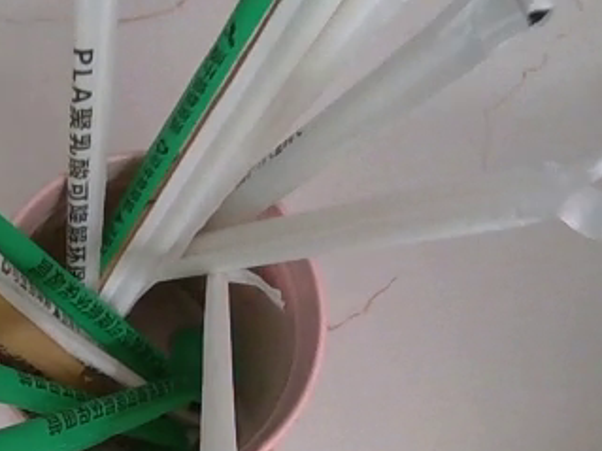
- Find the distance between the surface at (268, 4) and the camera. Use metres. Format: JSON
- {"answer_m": 0.177}
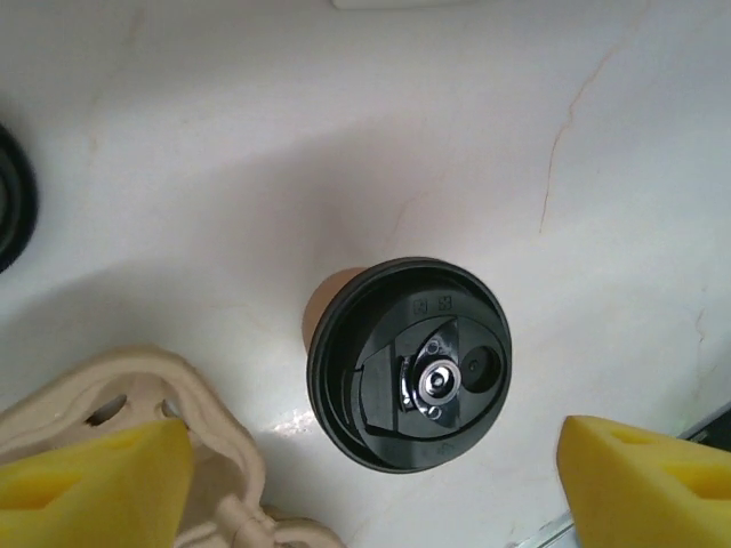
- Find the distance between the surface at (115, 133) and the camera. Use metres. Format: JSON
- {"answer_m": 0.216}
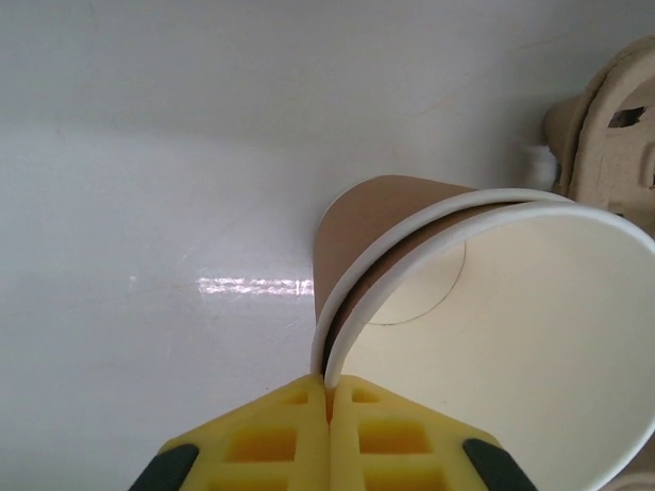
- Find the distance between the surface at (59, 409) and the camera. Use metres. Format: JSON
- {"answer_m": 0.189}
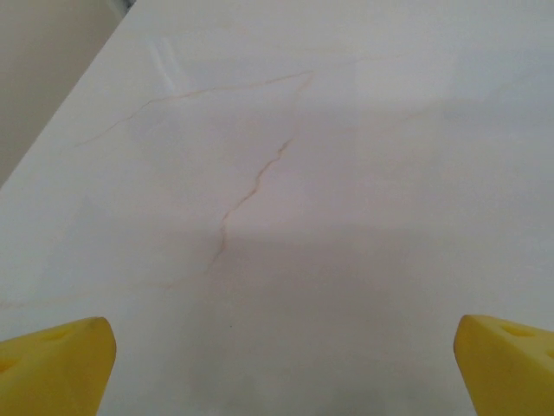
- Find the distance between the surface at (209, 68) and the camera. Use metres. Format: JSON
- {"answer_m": 0.276}
